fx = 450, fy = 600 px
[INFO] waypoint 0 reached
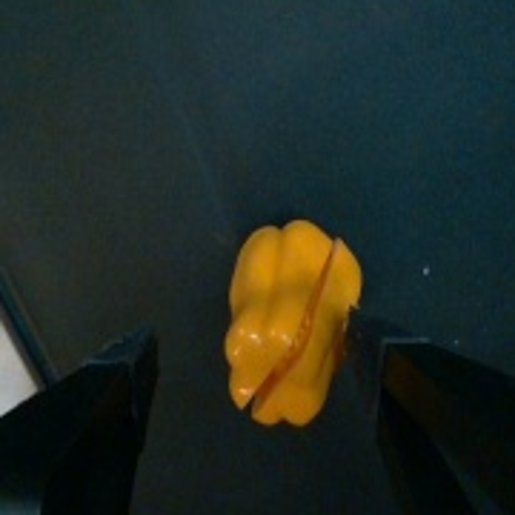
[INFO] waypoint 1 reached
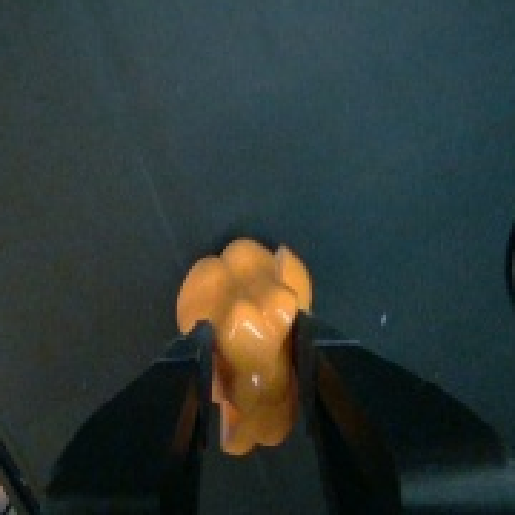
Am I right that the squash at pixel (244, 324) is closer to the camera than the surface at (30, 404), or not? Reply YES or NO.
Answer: YES
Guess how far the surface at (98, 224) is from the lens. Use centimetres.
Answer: It's 18 centimetres away.
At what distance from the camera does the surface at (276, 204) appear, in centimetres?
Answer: The surface at (276, 204) sits about 18 centimetres away.
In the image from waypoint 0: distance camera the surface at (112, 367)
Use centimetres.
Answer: 11 centimetres, roughly.
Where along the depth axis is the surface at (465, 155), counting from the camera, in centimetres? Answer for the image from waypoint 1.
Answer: The camera is 18 centimetres from the surface at (465, 155).
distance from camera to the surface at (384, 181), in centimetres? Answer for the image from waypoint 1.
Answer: Somewhere near 18 centimetres.
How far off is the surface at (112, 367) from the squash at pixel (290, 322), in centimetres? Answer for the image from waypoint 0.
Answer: Looks like 6 centimetres.
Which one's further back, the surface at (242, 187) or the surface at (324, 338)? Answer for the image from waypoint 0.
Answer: That would be the surface at (242, 187).
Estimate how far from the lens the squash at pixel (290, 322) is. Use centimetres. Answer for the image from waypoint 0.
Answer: 14 centimetres.
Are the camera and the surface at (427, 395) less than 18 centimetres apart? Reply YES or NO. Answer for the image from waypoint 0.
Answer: YES
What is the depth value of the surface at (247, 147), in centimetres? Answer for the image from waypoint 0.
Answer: Looks like 19 centimetres.
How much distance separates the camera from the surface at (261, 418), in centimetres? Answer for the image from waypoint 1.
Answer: It's about 13 centimetres away.
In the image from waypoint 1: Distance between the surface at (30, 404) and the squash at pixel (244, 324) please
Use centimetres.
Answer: About 12 centimetres.
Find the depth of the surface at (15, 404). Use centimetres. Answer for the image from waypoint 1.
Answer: Maybe 19 centimetres.
